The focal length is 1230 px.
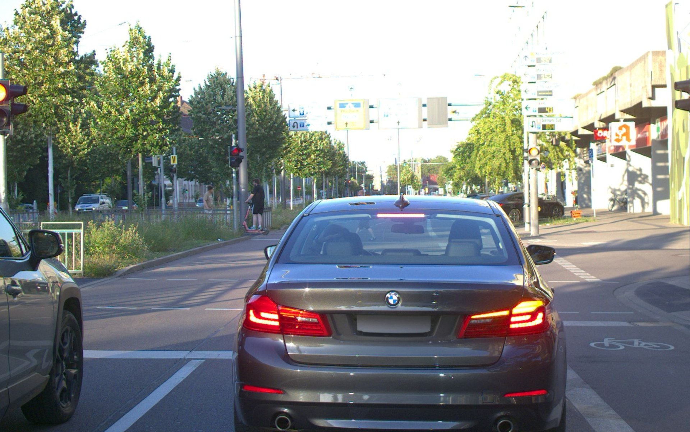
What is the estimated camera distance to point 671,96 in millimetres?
48992

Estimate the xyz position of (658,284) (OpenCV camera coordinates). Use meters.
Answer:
(5.08, 1.16, 19.79)

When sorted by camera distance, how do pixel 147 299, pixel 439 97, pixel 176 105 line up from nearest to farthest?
1. pixel 147 299
2. pixel 176 105
3. pixel 439 97

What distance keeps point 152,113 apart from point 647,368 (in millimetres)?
26777

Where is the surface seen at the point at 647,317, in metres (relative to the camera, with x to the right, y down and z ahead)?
(3.68, 1.27, 14.88)

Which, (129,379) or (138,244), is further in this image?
(138,244)

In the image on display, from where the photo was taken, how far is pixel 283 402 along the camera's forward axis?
6166 millimetres

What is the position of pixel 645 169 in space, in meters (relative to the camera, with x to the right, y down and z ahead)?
(15.61, -2.13, 63.35)

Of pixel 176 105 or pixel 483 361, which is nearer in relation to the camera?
pixel 483 361

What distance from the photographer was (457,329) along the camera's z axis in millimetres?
6062

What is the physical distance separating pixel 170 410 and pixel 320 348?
267 centimetres

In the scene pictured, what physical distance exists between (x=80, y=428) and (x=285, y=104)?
5664 cm

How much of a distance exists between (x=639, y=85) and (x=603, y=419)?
47.2 meters

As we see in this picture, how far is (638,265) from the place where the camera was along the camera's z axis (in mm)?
24291

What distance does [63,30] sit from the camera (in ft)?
90.5

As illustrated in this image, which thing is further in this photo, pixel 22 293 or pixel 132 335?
pixel 132 335

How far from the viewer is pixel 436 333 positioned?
19.9ft

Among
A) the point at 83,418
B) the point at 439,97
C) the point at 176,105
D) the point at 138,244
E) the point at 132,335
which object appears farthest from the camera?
the point at 439,97

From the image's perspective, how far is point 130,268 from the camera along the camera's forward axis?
877 inches

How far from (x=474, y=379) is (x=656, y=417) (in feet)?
9.01

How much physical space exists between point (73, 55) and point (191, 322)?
14.6m

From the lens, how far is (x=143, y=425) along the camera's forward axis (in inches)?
317

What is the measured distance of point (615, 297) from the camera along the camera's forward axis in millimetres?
17780
